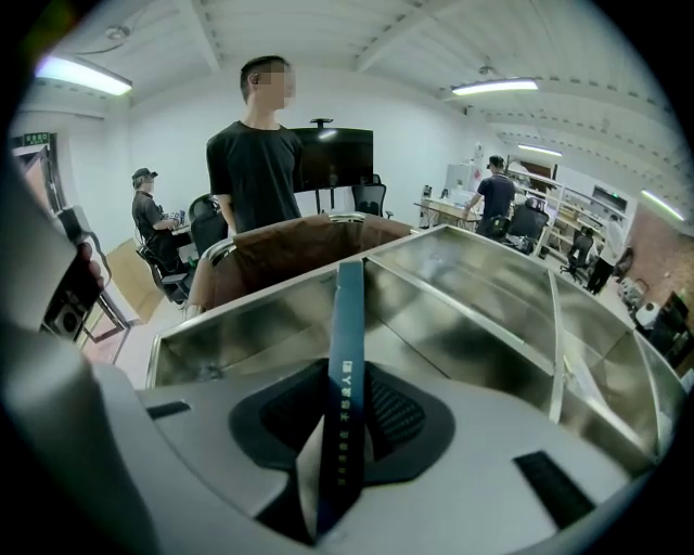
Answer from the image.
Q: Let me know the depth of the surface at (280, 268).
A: 47.1 centimetres
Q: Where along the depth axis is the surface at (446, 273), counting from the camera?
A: 32.9 centimetres
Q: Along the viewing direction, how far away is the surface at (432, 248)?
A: 30.1 centimetres
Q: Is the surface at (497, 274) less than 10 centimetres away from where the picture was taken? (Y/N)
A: N
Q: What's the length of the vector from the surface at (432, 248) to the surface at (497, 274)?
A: 13.9 centimetres
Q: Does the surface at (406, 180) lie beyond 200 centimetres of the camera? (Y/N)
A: Y
